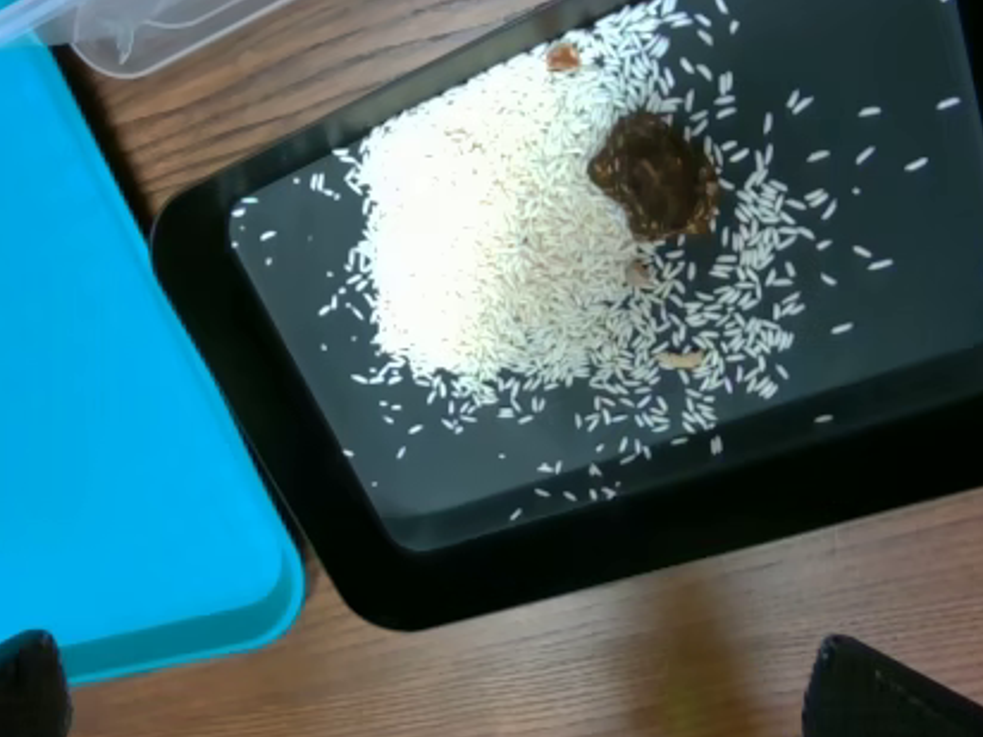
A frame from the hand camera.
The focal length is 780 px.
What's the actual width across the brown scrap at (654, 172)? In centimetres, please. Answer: 3.0 centimetres.
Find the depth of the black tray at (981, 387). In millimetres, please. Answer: 268 millimetres.
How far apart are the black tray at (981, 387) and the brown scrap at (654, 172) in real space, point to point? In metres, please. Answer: 0.143 metres.
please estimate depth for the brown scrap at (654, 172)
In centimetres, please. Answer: 23.8 centimetres.
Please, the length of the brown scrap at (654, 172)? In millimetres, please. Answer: 44 millimetres.
